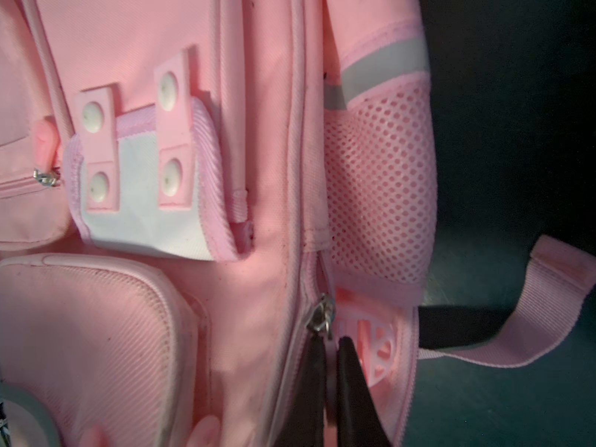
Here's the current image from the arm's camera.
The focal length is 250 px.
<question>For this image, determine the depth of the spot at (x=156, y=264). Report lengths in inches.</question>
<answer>4.6 in</answer>
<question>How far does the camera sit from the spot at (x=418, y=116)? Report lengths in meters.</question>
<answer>0.082 m</answer>
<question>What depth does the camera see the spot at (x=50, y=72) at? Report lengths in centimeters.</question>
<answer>13.3 cm</answer>
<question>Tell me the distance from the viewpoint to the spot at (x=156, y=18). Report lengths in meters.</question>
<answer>0.101 m</answer>
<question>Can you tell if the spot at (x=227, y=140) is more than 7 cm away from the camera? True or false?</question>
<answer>true</answer>
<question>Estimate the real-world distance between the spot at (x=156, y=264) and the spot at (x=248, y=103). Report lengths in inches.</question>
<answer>3.0 in</answer>
